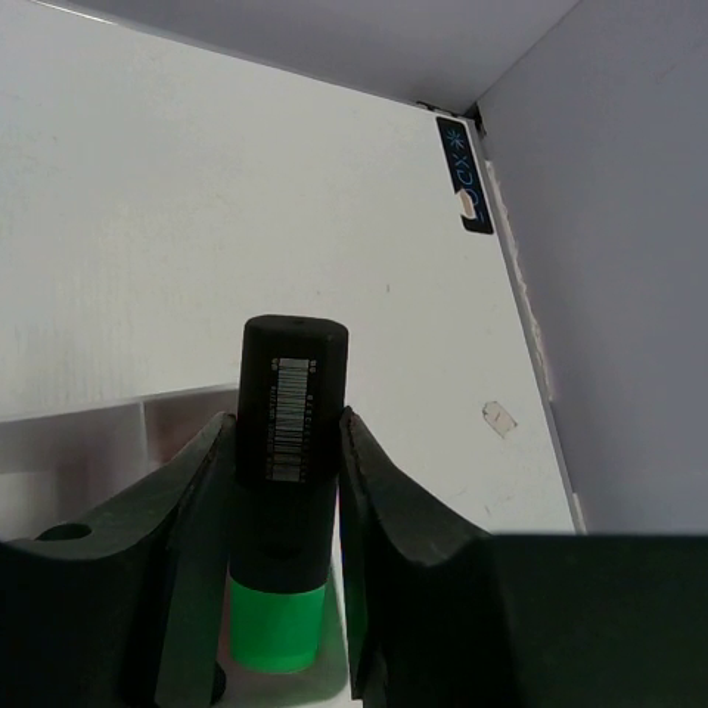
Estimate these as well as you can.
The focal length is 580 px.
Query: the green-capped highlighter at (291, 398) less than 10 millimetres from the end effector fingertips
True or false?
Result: false
